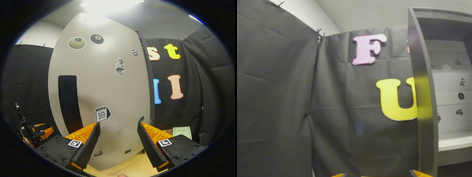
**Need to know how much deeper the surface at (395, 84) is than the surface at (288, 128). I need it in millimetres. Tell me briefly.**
by 135 millimetres

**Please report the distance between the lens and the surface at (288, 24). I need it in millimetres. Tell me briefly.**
The camera is 937 millimetres from the surface at (288, 24).

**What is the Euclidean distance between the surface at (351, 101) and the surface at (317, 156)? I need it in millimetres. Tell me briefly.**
I'd say 531 millimetres.

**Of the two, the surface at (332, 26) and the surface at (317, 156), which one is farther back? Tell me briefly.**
I'd go with the surface at (332, 26).

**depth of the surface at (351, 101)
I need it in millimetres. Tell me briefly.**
That's 933 millimetres.

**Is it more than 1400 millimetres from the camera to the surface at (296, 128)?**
no

